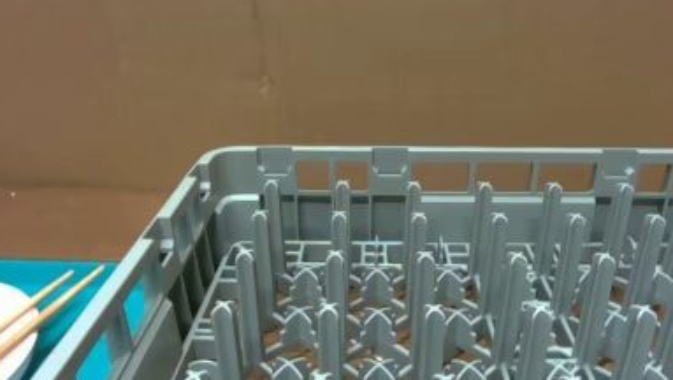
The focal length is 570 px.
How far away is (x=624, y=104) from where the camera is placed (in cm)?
56.7

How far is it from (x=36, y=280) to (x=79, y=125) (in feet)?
0.759

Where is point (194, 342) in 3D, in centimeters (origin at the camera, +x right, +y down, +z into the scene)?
(-9.3, 10.0, 37.3)

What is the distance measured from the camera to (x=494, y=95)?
22.72 inches

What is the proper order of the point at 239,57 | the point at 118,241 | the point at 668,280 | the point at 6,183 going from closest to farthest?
the point at 668,280, the point at 118,241, the point at 239,57, the point at 6,183

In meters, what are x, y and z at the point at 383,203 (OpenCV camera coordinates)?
(0.041, 0.012, 0.481)

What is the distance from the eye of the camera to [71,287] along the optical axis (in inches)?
17.30

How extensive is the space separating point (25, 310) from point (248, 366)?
166 mm

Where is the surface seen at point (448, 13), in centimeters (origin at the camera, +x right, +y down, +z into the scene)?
(10.9, -16.9, 55.2)

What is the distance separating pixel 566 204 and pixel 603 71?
0.175 m

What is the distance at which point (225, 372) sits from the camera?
0.293 metres

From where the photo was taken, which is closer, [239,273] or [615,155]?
[239,273]

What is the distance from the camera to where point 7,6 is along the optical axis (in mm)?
596

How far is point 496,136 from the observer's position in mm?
593

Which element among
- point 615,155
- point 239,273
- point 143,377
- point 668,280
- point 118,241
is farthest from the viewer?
point 118,241

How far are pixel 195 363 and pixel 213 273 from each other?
9.3 centimetres

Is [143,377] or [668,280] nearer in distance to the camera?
[143,377]

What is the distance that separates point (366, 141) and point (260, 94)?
120mm

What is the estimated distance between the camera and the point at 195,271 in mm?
409

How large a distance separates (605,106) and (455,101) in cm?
15.1

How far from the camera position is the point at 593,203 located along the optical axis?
1.521ft

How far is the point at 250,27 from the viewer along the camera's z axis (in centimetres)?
57.8

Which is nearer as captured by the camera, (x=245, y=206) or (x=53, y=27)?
(x=245, y=206)
